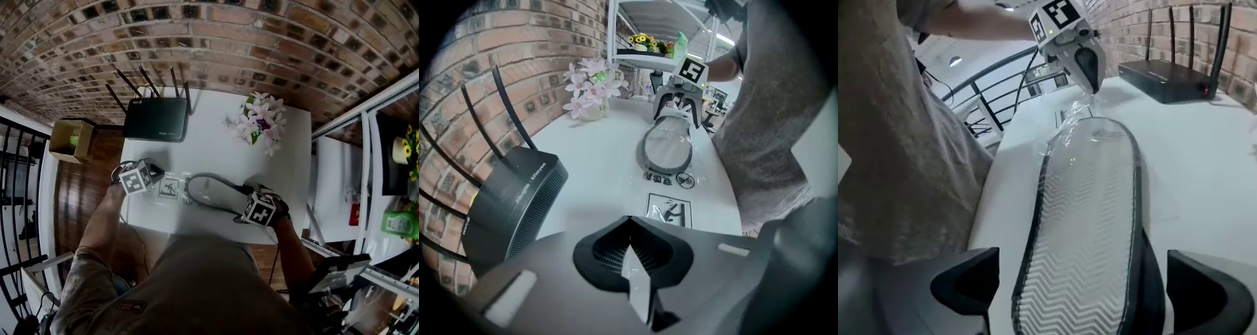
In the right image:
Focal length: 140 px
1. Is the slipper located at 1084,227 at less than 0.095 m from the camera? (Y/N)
N.
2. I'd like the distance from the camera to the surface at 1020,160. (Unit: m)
In camera coordinates, the surface at 1020,160 has a depth of 0.248 m.
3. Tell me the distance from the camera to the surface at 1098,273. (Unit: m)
Seen from the camera, the surface at 1098,273 lies at a depth of 0.096 m.
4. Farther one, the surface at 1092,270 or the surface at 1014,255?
Out of the surface at 1092,270 and the surface at 1014,255, the one further from the camera is the surface at 1014,255.
